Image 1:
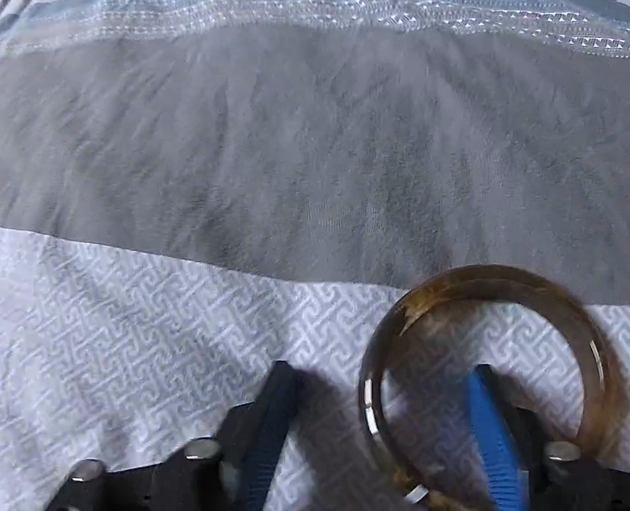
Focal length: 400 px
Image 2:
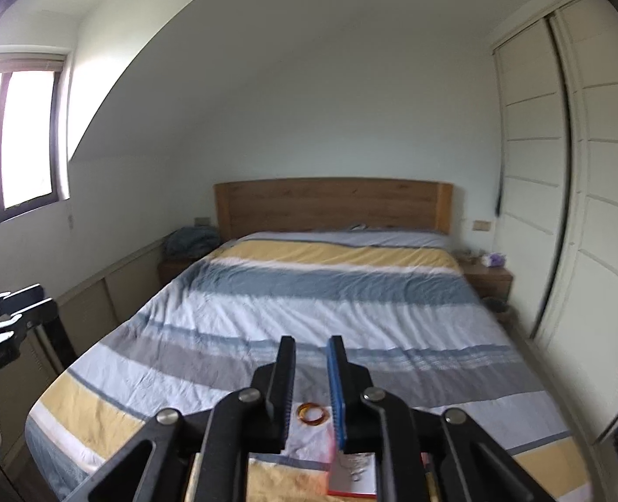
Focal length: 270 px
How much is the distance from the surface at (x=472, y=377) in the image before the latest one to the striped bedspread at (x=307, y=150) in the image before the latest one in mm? 99 millimetres
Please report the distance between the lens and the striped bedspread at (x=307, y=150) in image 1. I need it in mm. 149 millimetres
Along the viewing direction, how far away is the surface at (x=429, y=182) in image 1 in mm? 135 millimetres
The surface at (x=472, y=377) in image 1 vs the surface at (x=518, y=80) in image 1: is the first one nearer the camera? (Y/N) Y
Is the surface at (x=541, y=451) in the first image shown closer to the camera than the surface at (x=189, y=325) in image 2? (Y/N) Y
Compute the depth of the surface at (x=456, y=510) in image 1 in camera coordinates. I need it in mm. 78 millimetres
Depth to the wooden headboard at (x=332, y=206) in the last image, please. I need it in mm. 1995 millimetres
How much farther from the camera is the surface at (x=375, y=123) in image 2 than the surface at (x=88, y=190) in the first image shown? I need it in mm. 1656 millimetres
